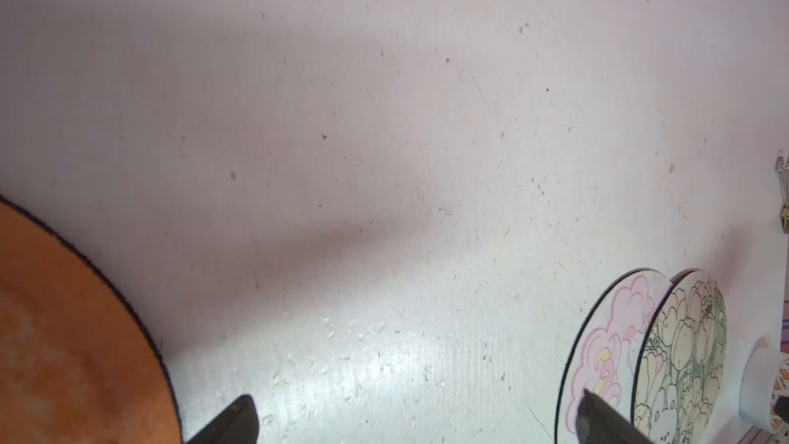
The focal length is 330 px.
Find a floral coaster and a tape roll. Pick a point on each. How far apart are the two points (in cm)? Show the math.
Floral coaster: at (678, 379), depth: about 29.6 cm
Tape roll: at (768, 376), depth: about 37.0 cm
Gap in the image plane: about 16.6 cm
Depth gap = 37.0 - 29.6 = 7.4 cm
Total distance = sqrt(gap in the image plane^2 + depth gap^2) = sqrt(16.6^2 + 7.4^2) = 18.2 cm
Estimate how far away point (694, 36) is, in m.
0.265
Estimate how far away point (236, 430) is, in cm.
8.5
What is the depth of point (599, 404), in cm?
8.6
